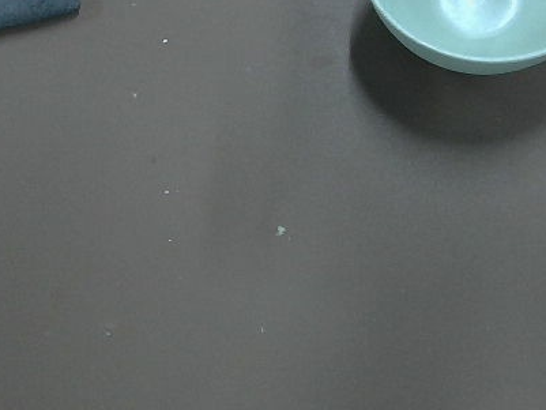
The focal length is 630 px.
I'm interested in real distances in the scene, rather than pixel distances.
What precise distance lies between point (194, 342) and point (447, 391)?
0.435 feet

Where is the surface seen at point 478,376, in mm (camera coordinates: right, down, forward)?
(102, 85, 312)

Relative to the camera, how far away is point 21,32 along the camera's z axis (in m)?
0.40

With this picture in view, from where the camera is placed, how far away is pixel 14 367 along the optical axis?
360 millimetres

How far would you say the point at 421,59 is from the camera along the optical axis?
35.1 centimetres

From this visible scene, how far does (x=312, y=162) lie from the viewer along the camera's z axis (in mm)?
351

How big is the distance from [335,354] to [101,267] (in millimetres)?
138

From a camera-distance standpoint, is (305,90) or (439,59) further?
(305,90)

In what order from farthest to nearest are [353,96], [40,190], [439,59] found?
1. [40,190]
2. [353,96]
3. [439,59]

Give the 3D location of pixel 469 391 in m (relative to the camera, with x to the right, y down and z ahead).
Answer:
(0.097, 0.092, 0.312)

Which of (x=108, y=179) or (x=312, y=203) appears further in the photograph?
(x=108, y=179)

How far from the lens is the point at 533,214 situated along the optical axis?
32.2 centimetres

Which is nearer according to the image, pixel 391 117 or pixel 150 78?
pixel 391 117

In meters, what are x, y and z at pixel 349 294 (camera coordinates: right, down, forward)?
(0.040, 0.047, 0.333)

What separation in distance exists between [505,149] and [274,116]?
0.429 ft

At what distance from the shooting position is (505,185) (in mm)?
328

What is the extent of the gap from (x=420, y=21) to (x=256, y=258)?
0.521 ft

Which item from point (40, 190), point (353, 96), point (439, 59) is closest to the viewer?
point (439, 59)

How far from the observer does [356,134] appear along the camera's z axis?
0.35 meters

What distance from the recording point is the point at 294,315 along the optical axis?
336 millimetres

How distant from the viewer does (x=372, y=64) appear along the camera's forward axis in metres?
0.36

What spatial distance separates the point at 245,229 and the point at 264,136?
5.4 cm

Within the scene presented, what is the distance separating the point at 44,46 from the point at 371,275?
0.802 ft
